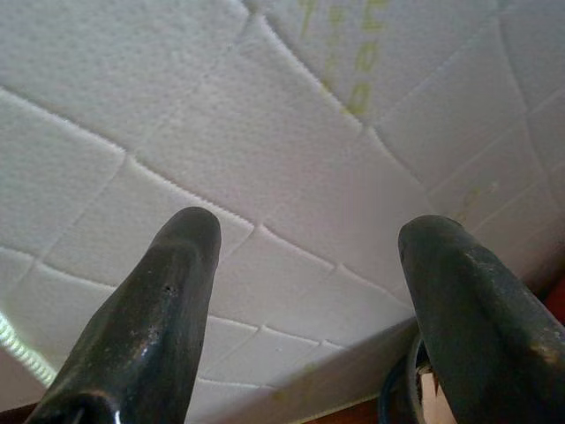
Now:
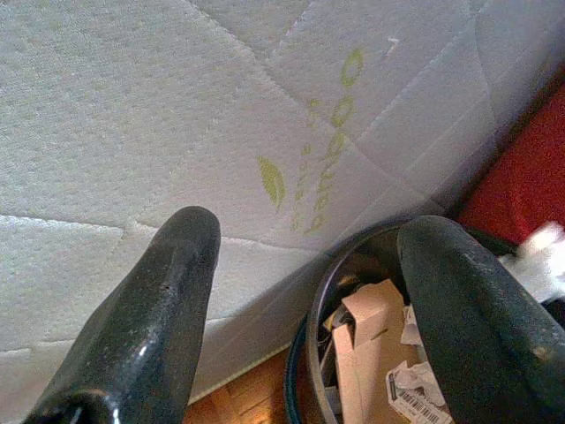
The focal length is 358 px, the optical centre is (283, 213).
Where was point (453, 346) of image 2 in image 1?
on the gripper
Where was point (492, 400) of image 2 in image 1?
on the gripper
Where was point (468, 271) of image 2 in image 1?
on the gripper
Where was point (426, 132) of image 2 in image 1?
[515, 234]
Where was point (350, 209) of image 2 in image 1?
hidden
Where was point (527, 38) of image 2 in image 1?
out of view
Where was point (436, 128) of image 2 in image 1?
[522, 232]
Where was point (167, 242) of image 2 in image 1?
on the gripper
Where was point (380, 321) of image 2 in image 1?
hidden
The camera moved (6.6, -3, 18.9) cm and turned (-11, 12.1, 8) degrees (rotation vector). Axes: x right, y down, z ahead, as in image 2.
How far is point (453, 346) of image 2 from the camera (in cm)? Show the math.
Same point in image 1: it moves with the camera, so can't triangulate
Depth by eye ~ 7.5 cm
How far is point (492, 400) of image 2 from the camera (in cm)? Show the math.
Same point in image 1: it moves with the camera, so can't triangulate
Depth by eye ~ 6.3 cm
